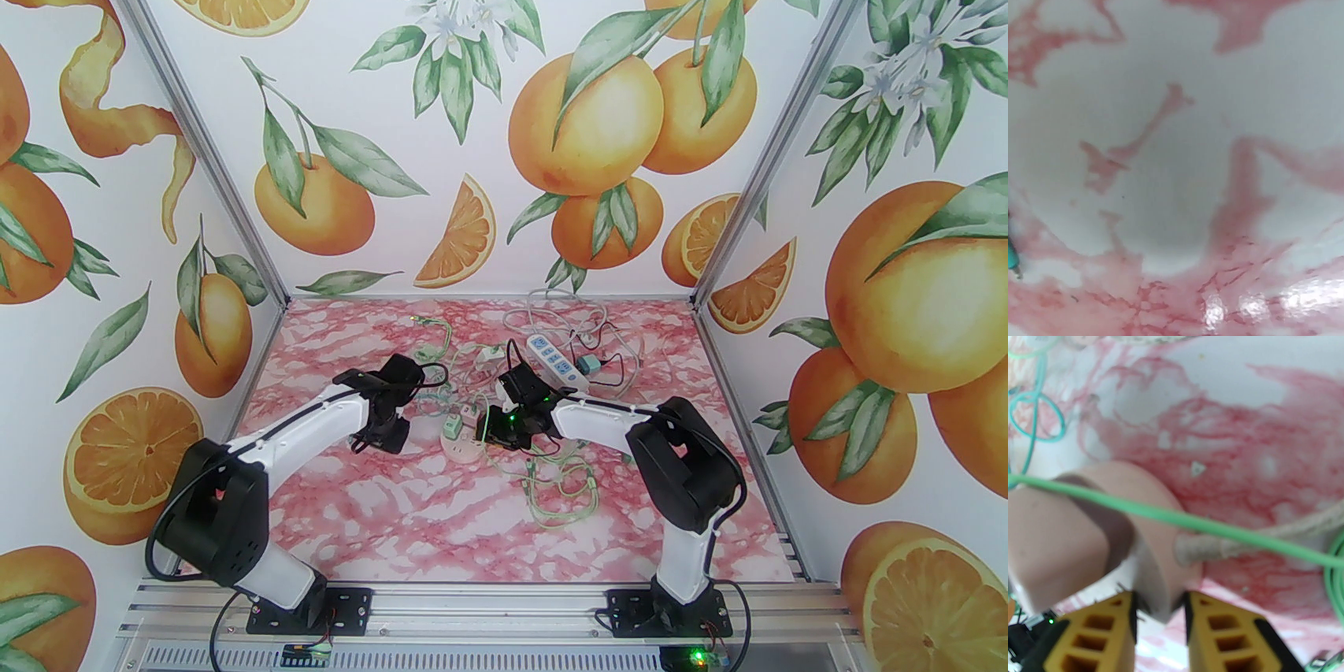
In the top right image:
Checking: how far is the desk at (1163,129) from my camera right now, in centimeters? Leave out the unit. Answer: 14.4
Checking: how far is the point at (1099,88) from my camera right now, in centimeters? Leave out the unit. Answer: 14.7
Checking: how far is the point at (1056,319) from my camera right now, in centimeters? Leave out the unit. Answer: 17.4
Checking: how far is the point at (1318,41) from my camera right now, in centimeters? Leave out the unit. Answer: 12.5
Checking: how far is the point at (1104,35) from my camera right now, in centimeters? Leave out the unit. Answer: 14.2
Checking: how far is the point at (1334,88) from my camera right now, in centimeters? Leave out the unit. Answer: 12.7
